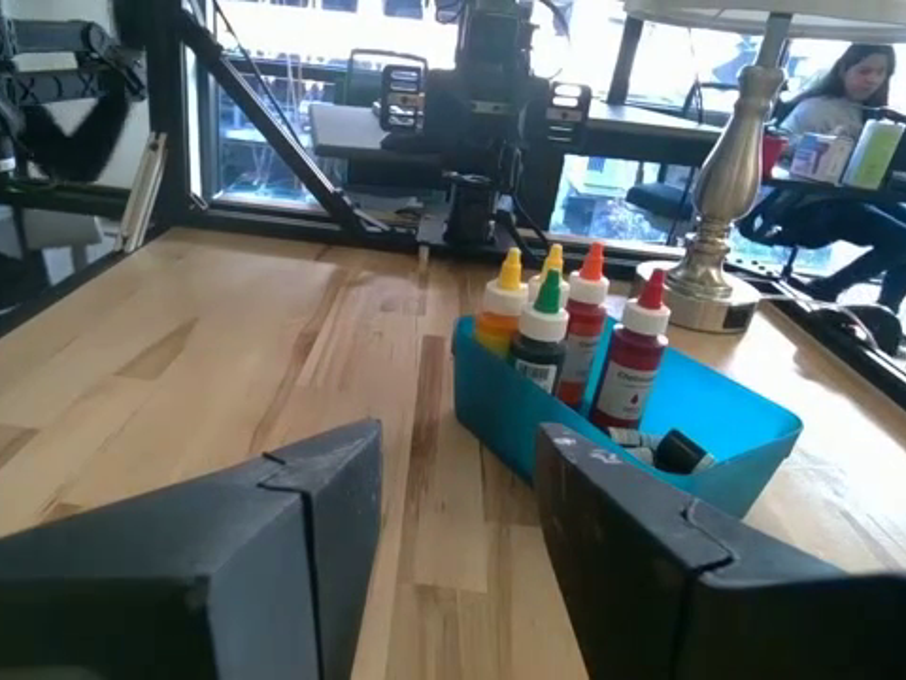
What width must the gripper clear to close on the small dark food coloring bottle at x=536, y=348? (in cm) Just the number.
2.8
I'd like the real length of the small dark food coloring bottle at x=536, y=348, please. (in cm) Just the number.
5.6
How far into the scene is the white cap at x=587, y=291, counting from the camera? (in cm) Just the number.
41.3
